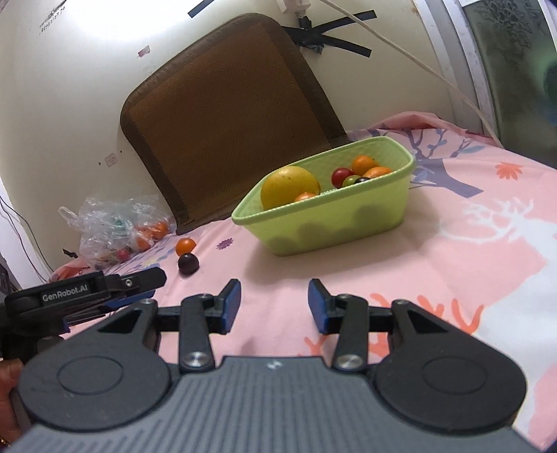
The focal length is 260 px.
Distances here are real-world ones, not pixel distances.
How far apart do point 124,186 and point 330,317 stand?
0.597 metres

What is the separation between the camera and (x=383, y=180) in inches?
6.91

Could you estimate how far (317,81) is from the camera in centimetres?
41.5

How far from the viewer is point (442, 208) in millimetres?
196

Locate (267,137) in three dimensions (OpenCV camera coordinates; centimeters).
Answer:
(-0.7, -15.9, 46.2)

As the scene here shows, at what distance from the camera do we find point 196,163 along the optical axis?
49.6 centimetres

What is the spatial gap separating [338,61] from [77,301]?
0.519 metres

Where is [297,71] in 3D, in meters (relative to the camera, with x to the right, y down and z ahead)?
(0.047, -0.271, 0.408)

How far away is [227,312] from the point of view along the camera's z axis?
3.97 inches

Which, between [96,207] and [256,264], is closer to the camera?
[256,264]

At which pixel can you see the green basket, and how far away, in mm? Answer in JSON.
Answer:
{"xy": [334, 223], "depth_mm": 207}

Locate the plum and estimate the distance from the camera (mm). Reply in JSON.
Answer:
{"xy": [188, 263], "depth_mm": 294}

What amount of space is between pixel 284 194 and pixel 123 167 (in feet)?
1.485

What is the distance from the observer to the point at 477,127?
389 millimetres

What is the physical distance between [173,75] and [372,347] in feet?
1.725

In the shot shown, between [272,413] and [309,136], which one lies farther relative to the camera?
[309,136]

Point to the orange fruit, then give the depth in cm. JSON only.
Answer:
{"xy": [185, 246], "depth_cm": 34.5}

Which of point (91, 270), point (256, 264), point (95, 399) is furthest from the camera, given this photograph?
point (91, 270)

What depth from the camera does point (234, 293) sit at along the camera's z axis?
0.123 metres

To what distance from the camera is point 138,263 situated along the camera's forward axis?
429 millimetres
